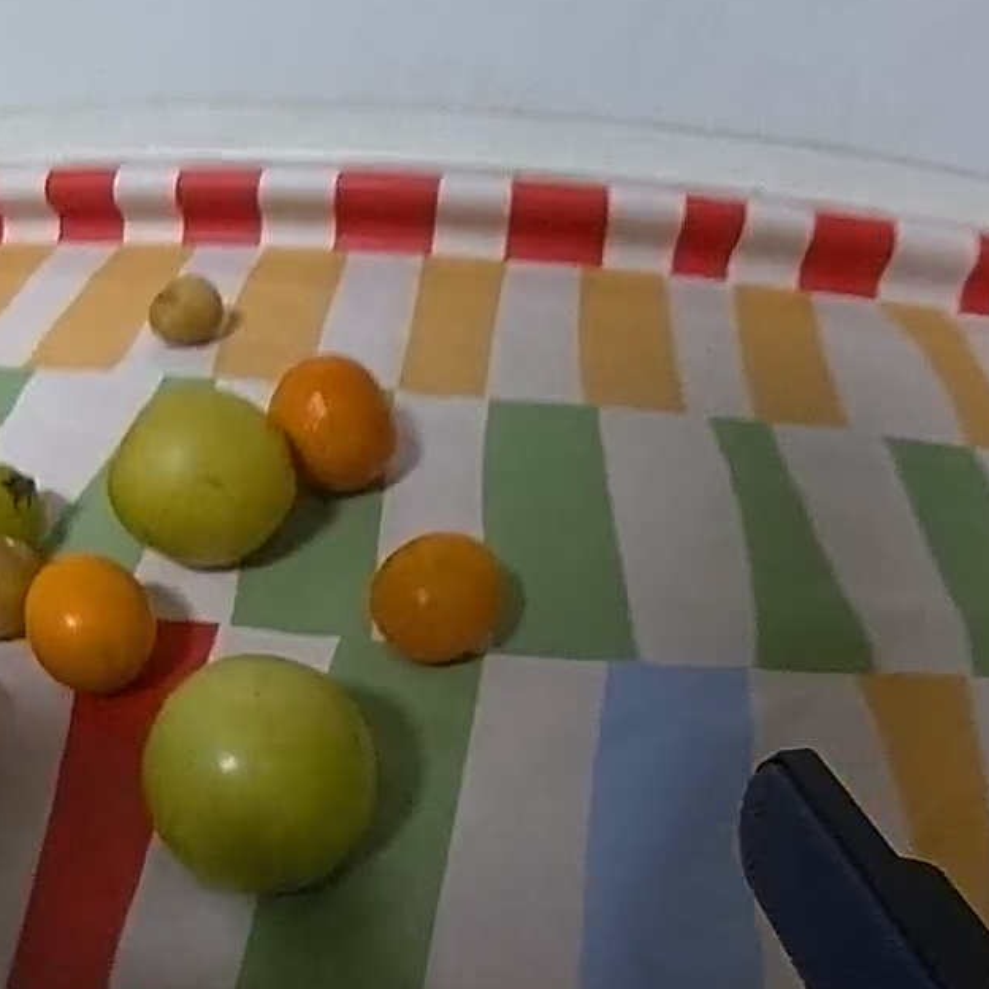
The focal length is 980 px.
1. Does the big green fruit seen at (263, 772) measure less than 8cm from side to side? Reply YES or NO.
YES.
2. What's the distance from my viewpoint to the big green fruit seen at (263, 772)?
It's about 18cm away.
